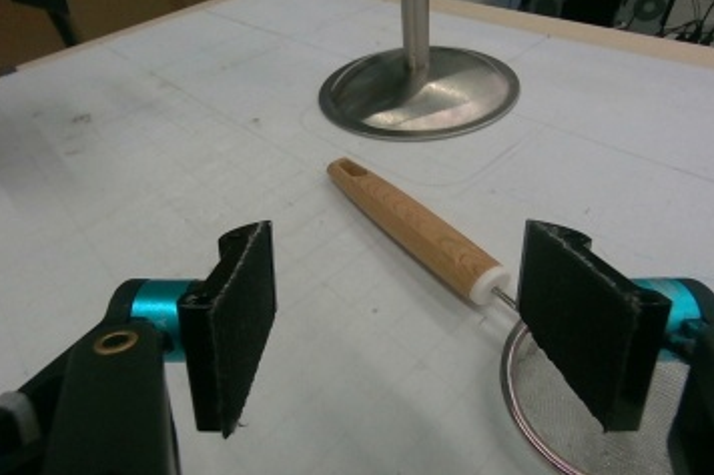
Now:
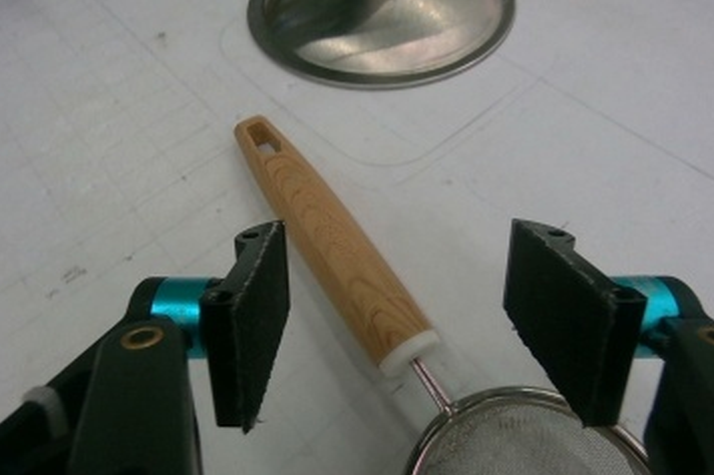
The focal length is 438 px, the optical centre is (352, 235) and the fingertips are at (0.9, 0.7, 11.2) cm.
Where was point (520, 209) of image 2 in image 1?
[551, 205]
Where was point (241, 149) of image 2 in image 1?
[333, 181]
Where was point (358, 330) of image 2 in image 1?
[450, 271]
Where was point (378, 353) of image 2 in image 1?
[469, 283]
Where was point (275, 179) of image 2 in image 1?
[368, 190]
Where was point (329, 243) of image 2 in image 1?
[418, 221]
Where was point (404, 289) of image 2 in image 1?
[478, 244]
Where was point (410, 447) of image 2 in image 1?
[498, 357]
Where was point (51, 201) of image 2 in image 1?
[190, 226]
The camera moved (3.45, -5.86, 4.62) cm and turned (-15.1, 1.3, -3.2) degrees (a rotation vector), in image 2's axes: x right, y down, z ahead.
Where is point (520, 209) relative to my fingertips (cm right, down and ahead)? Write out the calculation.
Same point in image 1: (551, 205)
Lens distortion: small
Without the rotation = (551, 205) rotated by (15.1, -1.3, 3.2) degrees = (554, 97)
Shift in y = 97 − 209 = -112 px
Pixels from centre = 97 − 235 = -138 px
Depth = (focal length × move down − pixels from centre × move ahead) / shift = (438 × (-5.86) − (-138) × 4.62) / (-112) = (-2566.68 − (-637.56)) / (-112) = -1929.12 / (-112) = 17.2 cm
Right of the camera = (x − centre x) × depth / focal length = (520 − 352) × 17.2 / 438 = 6.6 cm
Down from the camera = (y − centre y) × depth / focal length = (209 − 235) × 17.2 / 438 = -1.0 cm
Offset = (right, down, depth) − fingertips = (6.6, -1.0, 17.2) − (0.9, 0.7, 11.2) = (5.7, -1.7, 6.0) cm
Between the fingers? no
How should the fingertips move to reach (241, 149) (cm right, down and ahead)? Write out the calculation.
Same point in image 1: (333, 181)
Lens distortion: small
Without the rotation = (333, 181) rotated by (15.1, -1.3, 3.2) degrees = (328, 55)
Shift in y = 55 − 149 = -94 px
Pixels from centre = 55 − 235 = -180 px
Depth = (focal length × move down − pixels from centre × move ahead) / shift = (438 × (-5.86) − (-180) × 4.62) / (-94) = (-2566.68 − (-831.6)) / (-94) = -1735.08 / (-94) = 18.5 cm
Right of the camera = (x − centre x) × depth / focal length = (241 − 352) × 18.5 / 438 = -4.7 cm
Down from the camera = (y − centre y) × depth / focal length = (149 − 235) × 18.5 / 438 = -3.6 cm
Offset = (right, down, depth) − fingertips = (-4.7, -3.6, 18.5) − (0.9, 0.7, 11.2) = (-5.6, -4.3, 7.3) cm
Between the fingers? no
